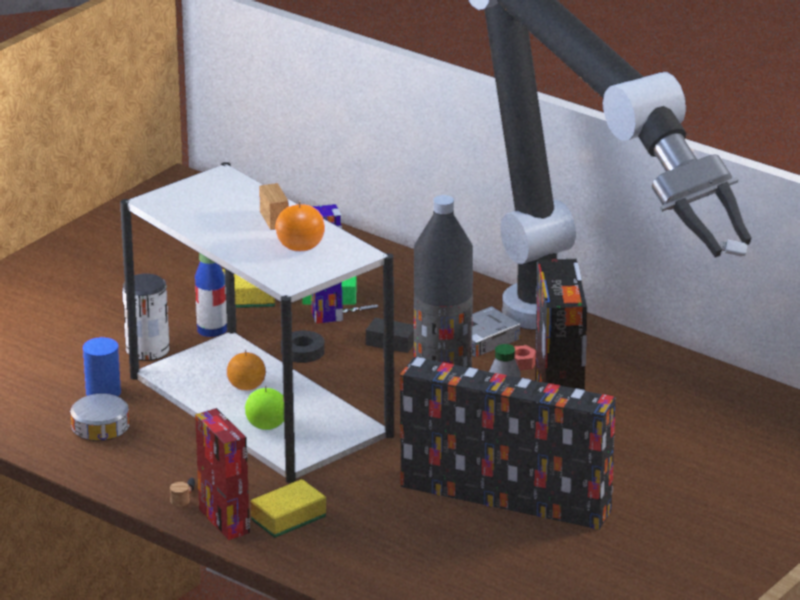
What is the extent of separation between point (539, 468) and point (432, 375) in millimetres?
199

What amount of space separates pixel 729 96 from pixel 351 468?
10.943ft

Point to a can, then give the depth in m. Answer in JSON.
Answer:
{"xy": [150, 316], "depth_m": 4.656}

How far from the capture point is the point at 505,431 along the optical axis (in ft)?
14.001

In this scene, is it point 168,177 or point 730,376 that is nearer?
point 730,376

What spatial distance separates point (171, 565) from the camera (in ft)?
18.492

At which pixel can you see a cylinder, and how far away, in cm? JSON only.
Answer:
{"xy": [179, 494], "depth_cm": 433.2}

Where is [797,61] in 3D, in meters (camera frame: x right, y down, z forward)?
(1.009, -0.605, 7.731)

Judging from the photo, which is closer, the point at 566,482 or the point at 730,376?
the point at 566,482

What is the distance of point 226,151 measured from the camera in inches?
207.58

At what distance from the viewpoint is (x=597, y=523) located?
4.282m

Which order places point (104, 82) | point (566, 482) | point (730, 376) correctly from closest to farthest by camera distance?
point (566, 482), point (730, 376), point (104, 82)

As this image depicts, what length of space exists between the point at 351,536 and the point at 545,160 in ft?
2.473

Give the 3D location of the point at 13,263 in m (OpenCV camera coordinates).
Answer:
(-0.631, -0.060, 4.971)

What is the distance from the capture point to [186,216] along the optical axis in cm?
446.3

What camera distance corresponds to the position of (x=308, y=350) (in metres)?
4.686

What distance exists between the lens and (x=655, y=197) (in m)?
4.712

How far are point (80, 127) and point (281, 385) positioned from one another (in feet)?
2.278

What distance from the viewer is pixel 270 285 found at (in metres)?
4.282
